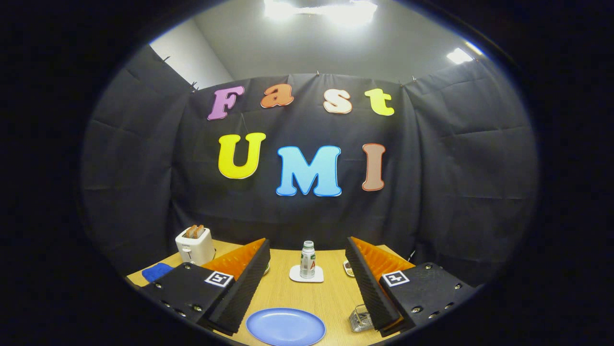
<question>How far off is the white coaster located at [307, 278] from whoever took this picture in centimetres?</question>
<answer>49.9 cm</answer>
<question>Tell me how far into the scene the spot at [352, 276] sits, measured from the camera. Use centimetres.</question>
<answer>49.9 cm</answer>
<question>From where this photo was taken, how far away is the spot at [300, 125] in centimetres?</question>
<answer>82.4 cm</answer>
<question>For my depth test, please say which of the spot at [427, 249] and the wooden table located at [331, 293] is the farther object.</question>
<answer>The spot at [427, 249]</answer>
<question>The white toaster located at [194, 245] further away than the spot at [191, 197]?</question>
<answer>No</answer>
